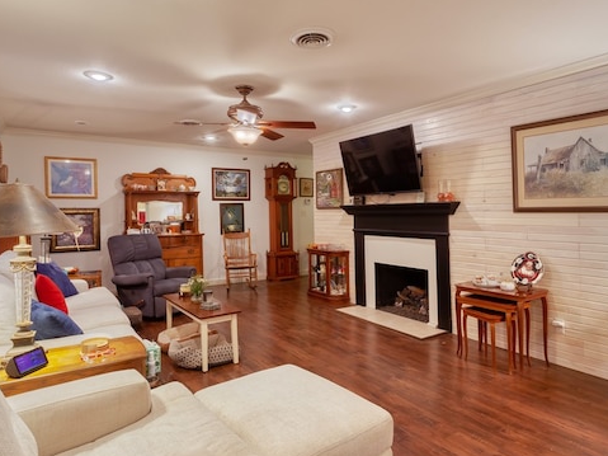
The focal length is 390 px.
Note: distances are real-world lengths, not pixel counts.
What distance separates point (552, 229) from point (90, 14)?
3.77m

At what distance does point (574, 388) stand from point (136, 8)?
3.89m

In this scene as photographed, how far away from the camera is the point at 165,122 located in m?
5.20

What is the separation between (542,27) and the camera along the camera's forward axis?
2.50 m

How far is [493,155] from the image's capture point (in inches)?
150

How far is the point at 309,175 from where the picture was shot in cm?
860

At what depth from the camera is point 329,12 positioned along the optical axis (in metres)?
2.32

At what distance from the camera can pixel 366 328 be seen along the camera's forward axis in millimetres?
4448

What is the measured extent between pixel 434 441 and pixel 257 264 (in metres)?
5.71

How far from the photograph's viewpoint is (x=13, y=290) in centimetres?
244

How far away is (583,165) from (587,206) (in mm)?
332

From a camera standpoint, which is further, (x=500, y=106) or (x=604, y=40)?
(x=500, y=106)

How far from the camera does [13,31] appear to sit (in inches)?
103

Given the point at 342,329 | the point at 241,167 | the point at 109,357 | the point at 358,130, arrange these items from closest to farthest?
the point at 109,357
the point at 342,329
the point at 358,130
the point at 241,167

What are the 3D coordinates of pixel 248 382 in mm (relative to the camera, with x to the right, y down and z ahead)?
(-271, 758, 1921)

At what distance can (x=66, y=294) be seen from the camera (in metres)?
3.96

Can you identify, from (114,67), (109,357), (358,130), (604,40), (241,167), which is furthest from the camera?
(241,167)

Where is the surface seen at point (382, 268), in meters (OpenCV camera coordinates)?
(1.07, 0.55, 5.26)

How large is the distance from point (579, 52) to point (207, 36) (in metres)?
2.71

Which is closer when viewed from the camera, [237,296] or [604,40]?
[604,40]

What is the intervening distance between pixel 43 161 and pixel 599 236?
688 cm

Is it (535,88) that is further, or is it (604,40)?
(535,88)

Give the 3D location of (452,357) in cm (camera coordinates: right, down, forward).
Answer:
(135, 117, 349)
